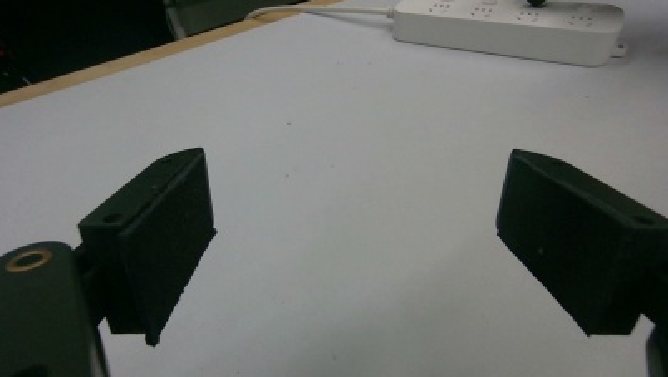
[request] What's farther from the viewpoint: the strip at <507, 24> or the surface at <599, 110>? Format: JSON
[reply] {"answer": "strip at <507, 24>"}
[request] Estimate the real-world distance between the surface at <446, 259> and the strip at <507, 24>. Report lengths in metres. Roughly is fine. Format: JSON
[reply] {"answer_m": 0.25}
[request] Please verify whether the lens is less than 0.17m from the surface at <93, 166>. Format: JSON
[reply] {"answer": false}
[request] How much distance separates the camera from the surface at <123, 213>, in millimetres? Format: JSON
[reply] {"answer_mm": 68}
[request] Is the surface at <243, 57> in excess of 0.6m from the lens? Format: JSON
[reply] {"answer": false}
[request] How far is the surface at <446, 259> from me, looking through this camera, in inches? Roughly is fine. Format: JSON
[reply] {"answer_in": 7}
